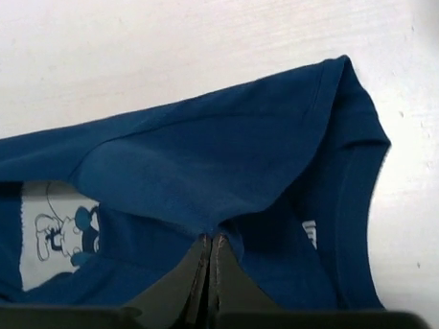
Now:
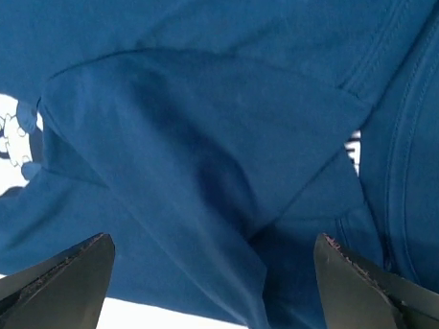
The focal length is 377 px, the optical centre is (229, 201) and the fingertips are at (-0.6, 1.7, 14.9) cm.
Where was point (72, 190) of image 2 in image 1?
[116, 269]
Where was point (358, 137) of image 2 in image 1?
[314, 225]
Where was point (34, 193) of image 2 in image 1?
[86, 273]
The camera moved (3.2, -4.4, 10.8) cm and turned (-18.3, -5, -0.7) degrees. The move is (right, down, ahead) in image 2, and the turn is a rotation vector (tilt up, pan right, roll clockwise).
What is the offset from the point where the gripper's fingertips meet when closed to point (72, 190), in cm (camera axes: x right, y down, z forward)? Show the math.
In image 1: (116, 269)
Lens distortion: small
Corrected for the turn = (116, 269) rotated by (18.3, 5, 0.7) degrees = (152, 146)
Shift in x = 152 - 72 = 80 px
Pixels from centre = 152 - 229 = -77 px
Depth = (focal length * move right - pixels from centre * move ahead) / shift = (377 * 3.2 - (-77) * 10.8) / 80 = (1206.4 - (-831.6)) / 80 = 2038 / 80 = 25.5 cm
Right of the camera = (x - centre x) * depth / focal length = (72 - 229) * 25.5 / 377 = -10.6 cm
Down from the camera = (y - centre y) * depth / focal length = (190 - 201) * 25.5 / 377 = -0.7 cm
Offset = (right, down, depth) - fingertips = (-10.6, -0.7, 25.5) - (-0.6, 1.7, 14.9) = (-10.0, -2.4, 10.6) cm
Between the fingers? no
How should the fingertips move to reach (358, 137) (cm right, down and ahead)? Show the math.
In image 1: (314, 225)
Lens distortion: small
Corrected for the turn = (314, 225) rotated by (18.3, 5, 0.7) degrees = (353, 103)
Shift in y = 103 - 137 = -34 px
Pixels from centre = 103 - 201 = -98 px
Depth = (focal length * move down - pixels from centre * move ahead) / shift = (377 * (-4.4) - (-98) * 10.8) / (-34) = (-1658.8 - (-1058.4)) / (-34) = -600.4 / (-34) = 17.7 cm
Right of the camera = (x - centre x) * depth / focal length = (358 - 229) * 17.7 / 377 = 6.1 cm
Down from the camera = (y - centre y) * depth / focal length = (137 - 201) * 17.7 / 377 = -3.0 cm
Offset = (right, down, depth) - fingertips = (6.1, -3.0, 17.7) - (-0.6, 1.7, 14.9) = (6.7, -4.7, 2.8) cm
Between the fingers? no
